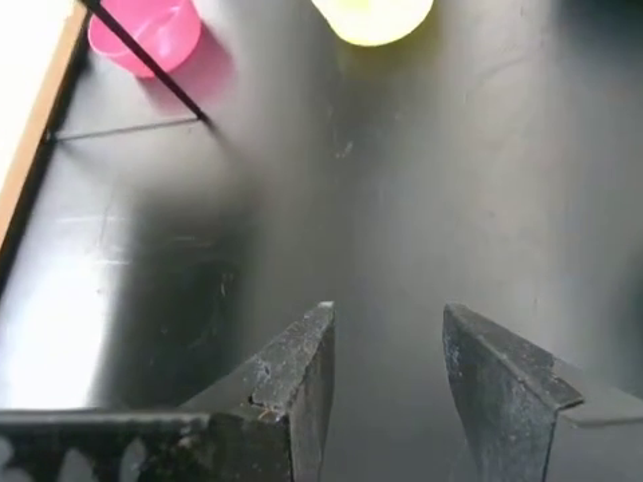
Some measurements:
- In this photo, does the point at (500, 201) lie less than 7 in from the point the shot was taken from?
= No.
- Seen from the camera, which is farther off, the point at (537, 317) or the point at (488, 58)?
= point at (488, 58)
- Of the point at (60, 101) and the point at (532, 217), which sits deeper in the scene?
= point at (60, 101)
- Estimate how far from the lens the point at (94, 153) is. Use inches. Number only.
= 18.8
